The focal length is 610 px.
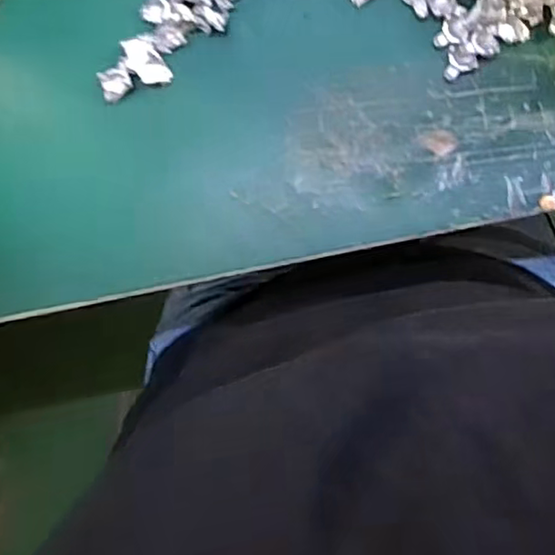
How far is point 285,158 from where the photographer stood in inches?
13.20

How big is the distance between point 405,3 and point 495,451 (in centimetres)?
23.5

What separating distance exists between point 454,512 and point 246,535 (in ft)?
0.199

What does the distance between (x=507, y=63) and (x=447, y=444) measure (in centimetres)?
21.1

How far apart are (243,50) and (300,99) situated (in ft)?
0.147

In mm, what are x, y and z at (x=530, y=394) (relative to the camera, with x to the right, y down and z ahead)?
(87, 37, 213)

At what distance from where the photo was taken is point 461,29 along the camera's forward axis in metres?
0.308

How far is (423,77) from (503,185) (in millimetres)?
75

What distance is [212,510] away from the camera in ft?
0.669

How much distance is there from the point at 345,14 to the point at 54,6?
0.171 m

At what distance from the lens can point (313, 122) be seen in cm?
33.1

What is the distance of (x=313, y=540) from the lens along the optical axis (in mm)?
194

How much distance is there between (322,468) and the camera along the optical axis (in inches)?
8.19

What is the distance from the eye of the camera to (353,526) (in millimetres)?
197

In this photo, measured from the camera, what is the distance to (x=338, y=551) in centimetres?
19.3

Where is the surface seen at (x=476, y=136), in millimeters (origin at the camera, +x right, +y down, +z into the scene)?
(110, -77, 316)

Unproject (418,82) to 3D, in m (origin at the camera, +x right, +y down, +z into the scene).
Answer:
(0.080, -0.110, 0.321)

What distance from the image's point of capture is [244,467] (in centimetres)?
21.0
